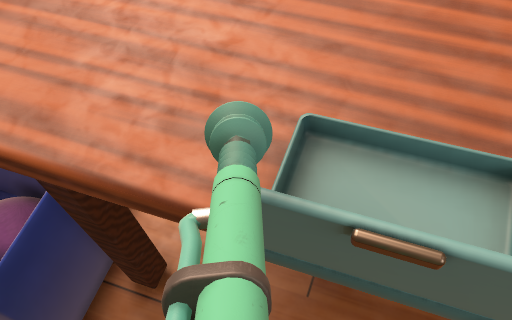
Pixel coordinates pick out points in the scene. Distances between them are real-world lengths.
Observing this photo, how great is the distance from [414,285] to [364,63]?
27.3 cm

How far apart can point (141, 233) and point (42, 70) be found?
1.676ft

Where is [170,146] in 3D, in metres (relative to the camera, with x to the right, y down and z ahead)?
(-0.085, -0.013, 0.475)

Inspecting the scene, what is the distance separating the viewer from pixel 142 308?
3.679ft

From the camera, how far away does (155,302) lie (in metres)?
1.126

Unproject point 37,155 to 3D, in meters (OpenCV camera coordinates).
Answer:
(-0.222, -0.005, 0.485)

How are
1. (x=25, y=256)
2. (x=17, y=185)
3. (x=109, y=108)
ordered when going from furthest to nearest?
(x=17, y=185)
(x=25, y=256)
(x=109, y=108)

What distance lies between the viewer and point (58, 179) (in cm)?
49.1

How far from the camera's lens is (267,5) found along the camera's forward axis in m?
0.575

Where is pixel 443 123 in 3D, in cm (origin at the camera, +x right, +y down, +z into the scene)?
(18.1, -3.5, 46.0)

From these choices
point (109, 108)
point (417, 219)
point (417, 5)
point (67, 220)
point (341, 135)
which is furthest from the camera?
point (67, 220)

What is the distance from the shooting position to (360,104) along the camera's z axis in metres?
0.482

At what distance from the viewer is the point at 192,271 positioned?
0.119 m

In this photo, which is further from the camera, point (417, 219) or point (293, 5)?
point (293, 5)

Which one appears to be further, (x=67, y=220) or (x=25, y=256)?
(x=67, y=220)

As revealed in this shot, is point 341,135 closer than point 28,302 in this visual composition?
Yes

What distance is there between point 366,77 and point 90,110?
11.60 inches

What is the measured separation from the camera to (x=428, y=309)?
1.173ft

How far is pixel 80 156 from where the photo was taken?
479 millimetres

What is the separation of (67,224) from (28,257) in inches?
4.24

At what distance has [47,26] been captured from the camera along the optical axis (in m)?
0.591

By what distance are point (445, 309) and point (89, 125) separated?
376mm

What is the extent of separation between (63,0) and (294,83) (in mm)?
334
